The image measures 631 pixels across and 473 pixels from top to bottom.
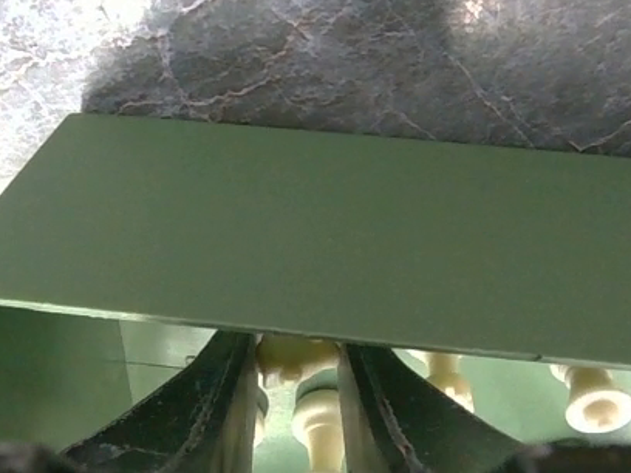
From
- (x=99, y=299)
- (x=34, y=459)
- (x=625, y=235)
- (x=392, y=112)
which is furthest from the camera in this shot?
(x=392, y=112)

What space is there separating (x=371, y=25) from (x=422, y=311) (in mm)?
58

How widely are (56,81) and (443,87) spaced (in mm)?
76

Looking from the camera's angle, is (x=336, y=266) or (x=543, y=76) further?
(x=543, y=76)

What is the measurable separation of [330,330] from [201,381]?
1.00 inches

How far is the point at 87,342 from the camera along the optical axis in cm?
14.7

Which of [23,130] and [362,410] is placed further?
[23,130]

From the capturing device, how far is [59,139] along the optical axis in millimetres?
121

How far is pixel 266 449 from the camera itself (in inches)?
7.81

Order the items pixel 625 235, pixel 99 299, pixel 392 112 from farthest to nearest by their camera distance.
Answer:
pixel 392 112, pixel 625 235, pixel 99 299

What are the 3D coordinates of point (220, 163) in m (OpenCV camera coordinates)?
(-0.017, -0.013, 0.118)

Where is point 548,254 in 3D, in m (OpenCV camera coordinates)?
(0.036, 0.003, 0.103)

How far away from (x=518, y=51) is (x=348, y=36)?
3.1 cm

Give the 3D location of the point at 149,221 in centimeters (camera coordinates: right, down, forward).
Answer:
(-2.6, -0.2, 10.2)

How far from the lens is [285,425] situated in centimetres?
19.2

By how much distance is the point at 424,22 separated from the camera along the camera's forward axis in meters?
0.121

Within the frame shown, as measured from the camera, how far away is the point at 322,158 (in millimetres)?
122

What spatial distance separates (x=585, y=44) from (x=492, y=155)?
0.026m

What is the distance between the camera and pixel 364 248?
101 millimetres

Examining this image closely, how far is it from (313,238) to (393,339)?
0.023 meters

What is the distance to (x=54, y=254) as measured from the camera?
9.4 centimetres

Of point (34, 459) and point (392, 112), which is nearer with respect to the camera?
point (34, 459)

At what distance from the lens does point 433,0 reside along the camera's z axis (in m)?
0.119
